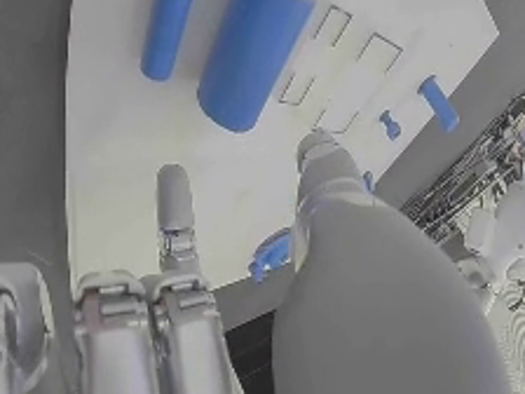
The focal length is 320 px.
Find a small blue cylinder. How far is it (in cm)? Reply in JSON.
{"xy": [268, 12], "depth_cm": 10.7}
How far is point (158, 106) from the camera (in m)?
0.152
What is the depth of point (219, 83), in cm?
12.9
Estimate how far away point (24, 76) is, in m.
0.106
